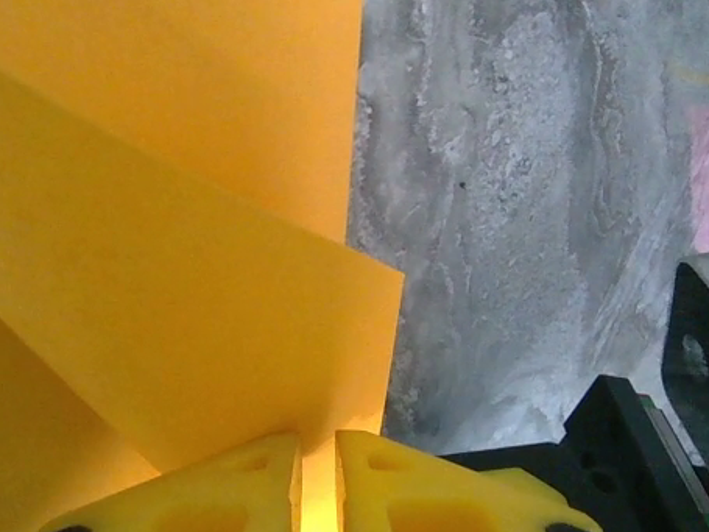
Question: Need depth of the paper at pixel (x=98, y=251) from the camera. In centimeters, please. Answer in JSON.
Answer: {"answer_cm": 5.9}

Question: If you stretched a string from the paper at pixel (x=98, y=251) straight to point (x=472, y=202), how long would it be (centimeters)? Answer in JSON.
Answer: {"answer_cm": 10.5}

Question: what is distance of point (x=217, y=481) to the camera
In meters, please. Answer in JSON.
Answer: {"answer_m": 0.073}

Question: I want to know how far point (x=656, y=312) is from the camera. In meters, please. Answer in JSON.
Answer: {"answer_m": 0.347}

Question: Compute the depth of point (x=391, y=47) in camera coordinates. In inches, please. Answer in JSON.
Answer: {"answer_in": 4.2}

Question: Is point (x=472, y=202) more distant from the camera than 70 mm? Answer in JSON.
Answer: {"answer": true}

